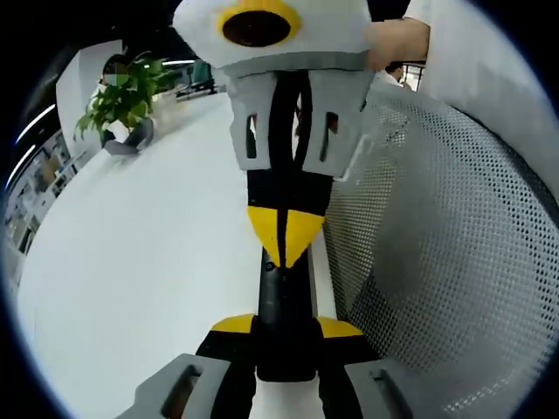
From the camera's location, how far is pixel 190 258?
162mm

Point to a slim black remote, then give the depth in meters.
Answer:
[285,302], 0.123 meters

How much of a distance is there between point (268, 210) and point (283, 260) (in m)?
0.043

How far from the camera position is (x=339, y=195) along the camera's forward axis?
210 millimetres

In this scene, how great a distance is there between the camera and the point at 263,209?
11.5cm

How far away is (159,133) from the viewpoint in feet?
1.407

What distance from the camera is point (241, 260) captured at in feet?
0.535

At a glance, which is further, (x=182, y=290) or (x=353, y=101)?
(x=182, y=290)

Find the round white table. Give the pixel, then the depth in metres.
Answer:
[139, 244], 0.169 metres

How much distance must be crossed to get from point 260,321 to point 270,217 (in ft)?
0.236

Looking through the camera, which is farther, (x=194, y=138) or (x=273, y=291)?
(x=194, y=138)

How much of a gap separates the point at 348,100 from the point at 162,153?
1.417 ft

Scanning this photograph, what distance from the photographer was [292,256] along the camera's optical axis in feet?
0.412

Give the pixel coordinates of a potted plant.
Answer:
[123, 92]

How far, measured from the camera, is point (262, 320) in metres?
0.116

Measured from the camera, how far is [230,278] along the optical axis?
15.0cm

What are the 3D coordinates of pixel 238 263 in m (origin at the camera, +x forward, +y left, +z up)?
(0.161, 0.046, -0.035)

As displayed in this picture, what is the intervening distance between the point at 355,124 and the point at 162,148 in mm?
473

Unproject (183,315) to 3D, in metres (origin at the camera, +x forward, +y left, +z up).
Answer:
(0.124, 0.089, -0.077)

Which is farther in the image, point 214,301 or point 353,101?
point 214,301
